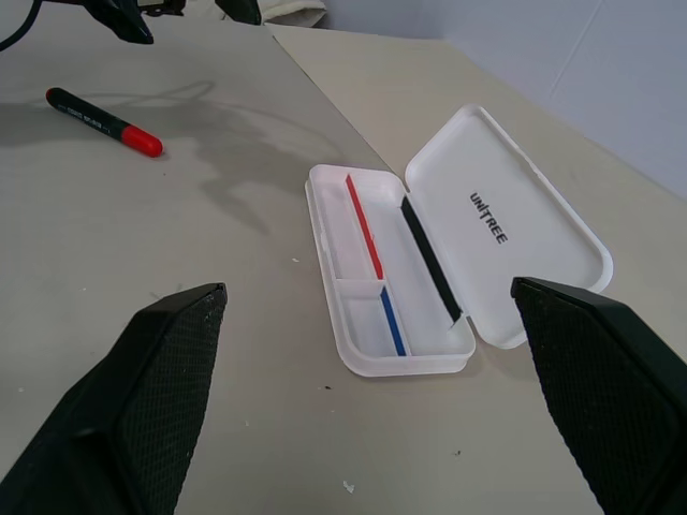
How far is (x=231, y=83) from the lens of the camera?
1.524ft

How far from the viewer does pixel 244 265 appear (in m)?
0.295

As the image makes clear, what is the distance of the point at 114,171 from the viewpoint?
328mm

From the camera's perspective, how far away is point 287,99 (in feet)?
1.541

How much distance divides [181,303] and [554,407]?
0.075 meters

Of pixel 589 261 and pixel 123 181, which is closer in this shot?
pixel 589 261

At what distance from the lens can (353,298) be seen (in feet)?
0.953

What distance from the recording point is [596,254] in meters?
0.247

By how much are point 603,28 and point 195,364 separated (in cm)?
75.5

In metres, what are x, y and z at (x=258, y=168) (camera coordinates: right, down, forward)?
(-0.070, -0.078, 0.373)

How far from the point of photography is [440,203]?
0.346 meters

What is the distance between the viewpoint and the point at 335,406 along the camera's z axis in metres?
0.234

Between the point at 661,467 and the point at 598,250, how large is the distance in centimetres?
21.9

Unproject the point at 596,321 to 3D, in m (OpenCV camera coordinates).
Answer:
(0.044, 0.011, 0.072)

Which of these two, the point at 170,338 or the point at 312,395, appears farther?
the point at 312,395

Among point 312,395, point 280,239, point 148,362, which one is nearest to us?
point 148,362

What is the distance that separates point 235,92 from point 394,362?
1.127 ft

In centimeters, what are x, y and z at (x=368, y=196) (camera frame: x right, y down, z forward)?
(2.7, -5.4, 37.5)

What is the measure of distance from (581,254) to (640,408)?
222mm

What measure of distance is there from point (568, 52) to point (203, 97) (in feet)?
1.865

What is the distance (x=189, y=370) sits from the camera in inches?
3.09

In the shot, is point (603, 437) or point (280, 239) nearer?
point (603, 437)

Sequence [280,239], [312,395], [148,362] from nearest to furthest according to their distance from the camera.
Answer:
1. [148,362]
2. [312,395]
3. [280,239]
